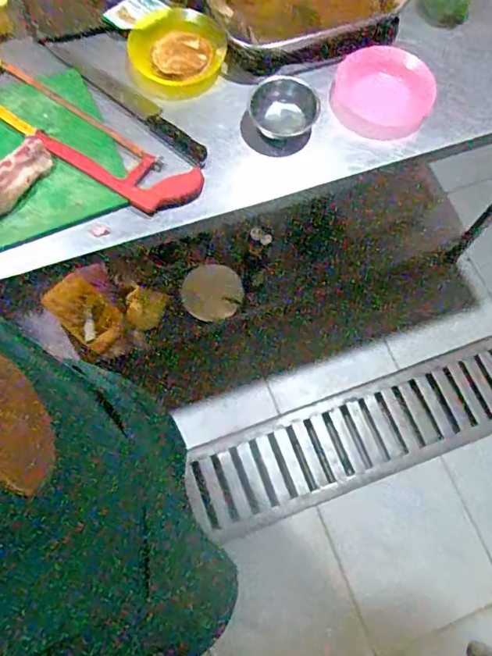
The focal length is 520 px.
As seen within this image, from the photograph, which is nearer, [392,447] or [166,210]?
[166,210]

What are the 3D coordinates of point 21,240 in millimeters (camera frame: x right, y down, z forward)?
(-352, -138, 817)

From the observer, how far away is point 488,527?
4.703ft

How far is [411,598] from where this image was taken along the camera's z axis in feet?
4.419

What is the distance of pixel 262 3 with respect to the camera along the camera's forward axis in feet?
3.216

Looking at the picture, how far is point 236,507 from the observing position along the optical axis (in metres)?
1.470

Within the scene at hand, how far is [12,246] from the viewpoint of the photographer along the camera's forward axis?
807mm

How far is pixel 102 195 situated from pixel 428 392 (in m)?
1.176

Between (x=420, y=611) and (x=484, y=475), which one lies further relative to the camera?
(x=484, y=475)

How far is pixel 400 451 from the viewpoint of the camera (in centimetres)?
153.2

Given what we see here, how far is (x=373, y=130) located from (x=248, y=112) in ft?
0.727

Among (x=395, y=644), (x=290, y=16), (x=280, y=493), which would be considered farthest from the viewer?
(x=280, y=493)

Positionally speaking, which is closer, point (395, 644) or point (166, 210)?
point (166, 210)

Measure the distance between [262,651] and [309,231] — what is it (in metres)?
1.108

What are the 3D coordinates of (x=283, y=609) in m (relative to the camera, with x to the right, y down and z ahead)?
(0.101, 0.752, 1.391)

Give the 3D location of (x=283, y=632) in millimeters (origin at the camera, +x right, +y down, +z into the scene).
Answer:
(100, 802, 1373)

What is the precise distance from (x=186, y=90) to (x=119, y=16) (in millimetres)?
208

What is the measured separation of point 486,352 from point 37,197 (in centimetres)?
137.0

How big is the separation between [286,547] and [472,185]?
1.134 meters

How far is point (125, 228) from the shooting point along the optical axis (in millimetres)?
834

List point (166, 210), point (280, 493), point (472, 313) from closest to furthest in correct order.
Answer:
point (166, 210), point (280, 493), point (472, 313)

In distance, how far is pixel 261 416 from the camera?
154.8cm

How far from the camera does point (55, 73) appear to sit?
92.2cm
